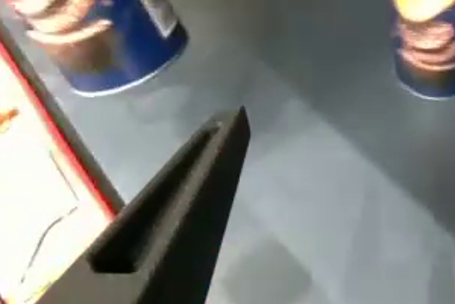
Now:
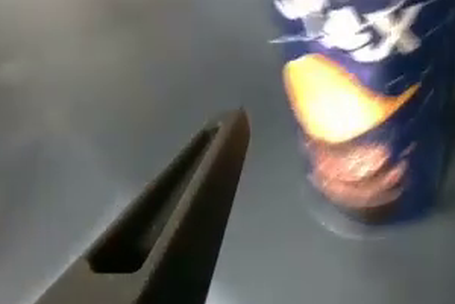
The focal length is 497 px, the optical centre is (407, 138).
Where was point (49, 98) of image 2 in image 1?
[209, 18]
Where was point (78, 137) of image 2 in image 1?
[233, 43]
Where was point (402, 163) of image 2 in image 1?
out of view
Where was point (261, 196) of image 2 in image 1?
[362, 81]
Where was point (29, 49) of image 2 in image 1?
out of view
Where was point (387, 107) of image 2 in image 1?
out of view
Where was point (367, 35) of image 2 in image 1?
out of view
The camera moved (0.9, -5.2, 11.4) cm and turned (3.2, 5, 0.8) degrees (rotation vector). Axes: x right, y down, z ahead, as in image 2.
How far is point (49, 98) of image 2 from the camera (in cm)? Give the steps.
Match in image 1: (209, 18)
Lens distortion: small
With the camera's turn undone = (209, 18) rotated by (-3.2, -5, -0.8) degrees = (158, 46)
Disparity in x = 158 − 49 = 109 px
Pixels from centre = 158 − 407 = -249 px
Depth = (focal length × move right − pixels from centre × move ahead) / disparity = (497 × 0.9 − (-249) × 11.4) / 109 = (447.3 − (-2838.6)) / 109 = 3285.9 / 109 = 30.1 cm
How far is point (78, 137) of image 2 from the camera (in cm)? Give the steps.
Match in image 1: (233, 43)
Lens distortion: small
With the camera's turn undone = (233, 43) rotated by (-3.2, -5, -0.8) degrees = (183, 71)
Disparity in x = 183 − 78 = 105 px
Pixels from centre = 183 − 407 = -224 px
Depth = (focal length × move right − pixels from centre × move ahead) / disparity = (497 × 0.9 − (-224) × 11.4) / 105 = (447.3 − (-2553.6)) / 105 = 3000.9 / 105 = 28.6 cm
